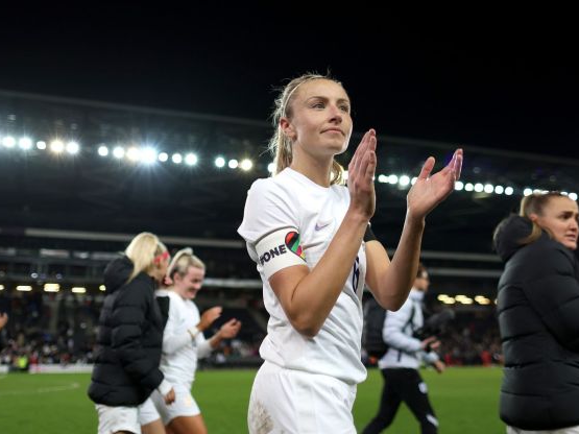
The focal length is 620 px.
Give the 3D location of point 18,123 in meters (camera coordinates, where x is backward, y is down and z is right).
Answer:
(-32.61, -4.73, -13.67)

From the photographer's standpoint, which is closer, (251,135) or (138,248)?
(138,248)

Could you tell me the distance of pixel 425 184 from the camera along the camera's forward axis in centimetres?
197

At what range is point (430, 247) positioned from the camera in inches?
1903

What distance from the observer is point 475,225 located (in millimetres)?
50687

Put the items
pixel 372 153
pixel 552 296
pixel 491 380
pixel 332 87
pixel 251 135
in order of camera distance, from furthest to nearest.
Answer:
pixel 251 135 > pixel 491 380 > pixel 552 296 > pixel 332 87 > pixel 372 153

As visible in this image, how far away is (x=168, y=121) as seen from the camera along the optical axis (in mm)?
34160

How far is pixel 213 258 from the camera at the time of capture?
147ft

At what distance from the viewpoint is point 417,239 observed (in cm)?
199

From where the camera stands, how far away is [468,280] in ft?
163

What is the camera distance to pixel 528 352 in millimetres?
3054

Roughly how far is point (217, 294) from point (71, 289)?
397 inches

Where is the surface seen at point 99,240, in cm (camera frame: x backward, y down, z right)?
(-4310, 158, -1277)

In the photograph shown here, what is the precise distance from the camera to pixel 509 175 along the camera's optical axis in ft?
135

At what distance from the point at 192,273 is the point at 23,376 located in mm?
23828

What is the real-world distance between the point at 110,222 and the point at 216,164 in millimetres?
11443

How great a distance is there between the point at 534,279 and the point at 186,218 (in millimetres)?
45267

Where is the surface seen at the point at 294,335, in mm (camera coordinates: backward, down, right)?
(-1929, 366, 17)

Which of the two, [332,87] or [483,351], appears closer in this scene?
[332,87]

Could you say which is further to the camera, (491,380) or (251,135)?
(251,135)

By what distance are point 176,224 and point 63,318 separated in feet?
32.2

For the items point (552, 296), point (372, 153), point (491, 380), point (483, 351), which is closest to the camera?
point (372, 153)

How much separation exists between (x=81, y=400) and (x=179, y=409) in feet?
35.5
